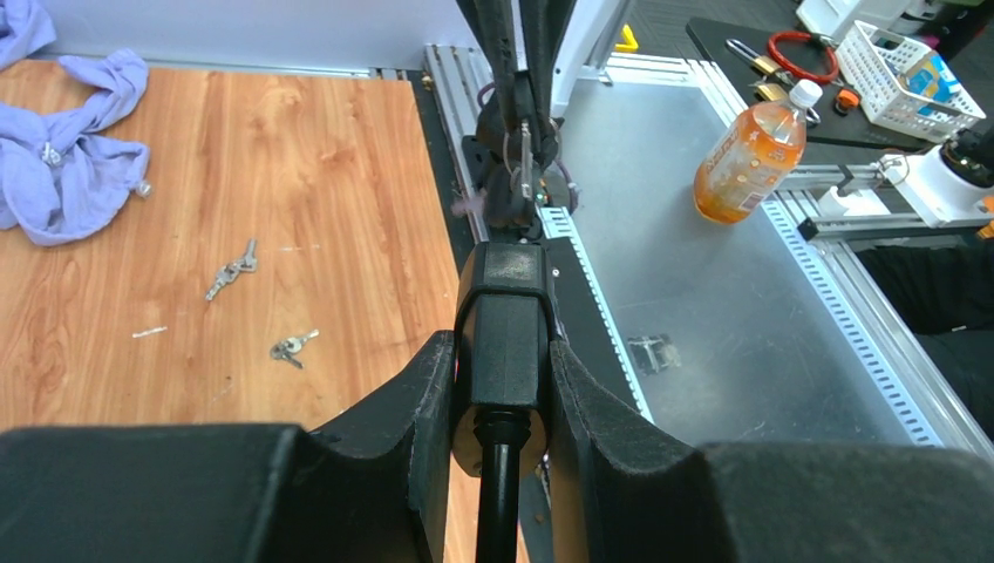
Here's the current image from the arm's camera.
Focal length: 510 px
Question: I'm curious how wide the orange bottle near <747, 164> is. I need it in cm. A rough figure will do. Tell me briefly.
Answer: Roughly 9 centimeters.

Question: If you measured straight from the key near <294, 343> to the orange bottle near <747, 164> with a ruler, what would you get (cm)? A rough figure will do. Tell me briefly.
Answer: Estimated: 57 centimeters.

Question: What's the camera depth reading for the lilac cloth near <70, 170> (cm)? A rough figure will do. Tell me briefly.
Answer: Approximately 49 centimeters.

